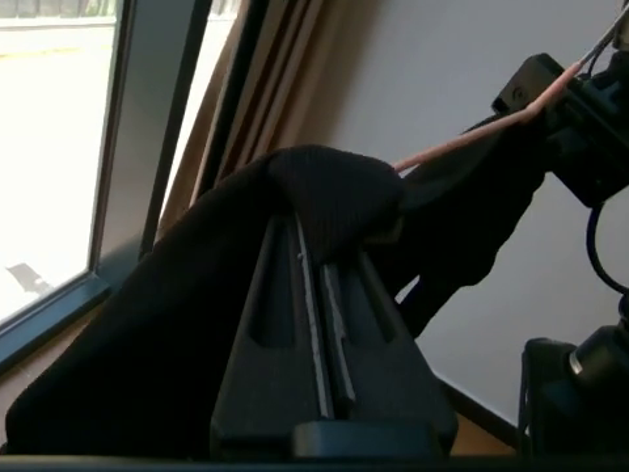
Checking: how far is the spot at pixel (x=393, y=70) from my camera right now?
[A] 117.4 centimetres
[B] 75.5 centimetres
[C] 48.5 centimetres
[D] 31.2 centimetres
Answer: [A]
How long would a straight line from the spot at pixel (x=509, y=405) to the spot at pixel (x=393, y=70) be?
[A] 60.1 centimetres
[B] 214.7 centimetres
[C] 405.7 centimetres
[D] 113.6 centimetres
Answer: [D]
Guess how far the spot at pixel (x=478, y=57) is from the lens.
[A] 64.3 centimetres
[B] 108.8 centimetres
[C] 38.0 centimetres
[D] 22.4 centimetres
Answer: [B]
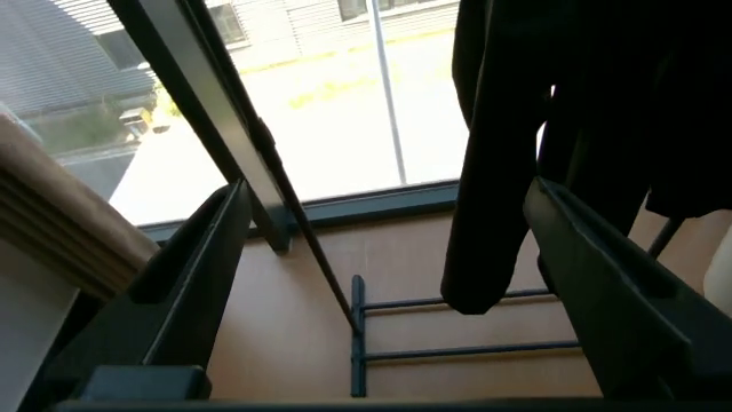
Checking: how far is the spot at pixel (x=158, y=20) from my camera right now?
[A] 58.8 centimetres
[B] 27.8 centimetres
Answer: [A]
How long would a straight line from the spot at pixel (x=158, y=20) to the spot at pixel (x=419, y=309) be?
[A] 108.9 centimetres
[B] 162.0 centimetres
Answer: [A]
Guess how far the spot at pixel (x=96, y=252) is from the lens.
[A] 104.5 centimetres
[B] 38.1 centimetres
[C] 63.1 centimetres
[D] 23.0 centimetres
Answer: [A]
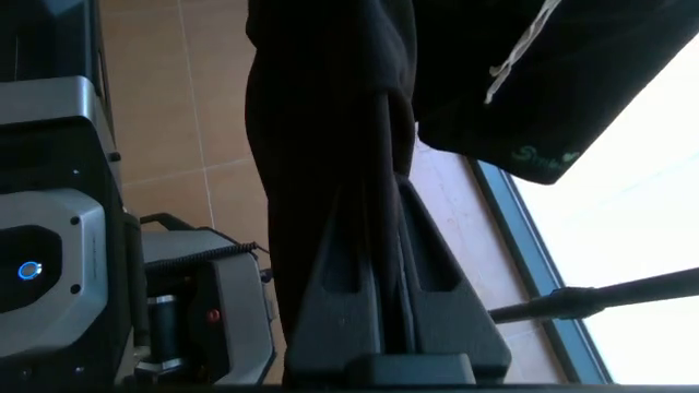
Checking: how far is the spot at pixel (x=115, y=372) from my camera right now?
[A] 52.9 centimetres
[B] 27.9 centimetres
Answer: [B]
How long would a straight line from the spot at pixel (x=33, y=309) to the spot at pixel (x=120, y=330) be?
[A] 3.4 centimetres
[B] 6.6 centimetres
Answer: [B]
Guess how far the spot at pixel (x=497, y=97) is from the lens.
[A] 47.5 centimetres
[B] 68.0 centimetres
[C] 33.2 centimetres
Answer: [A]
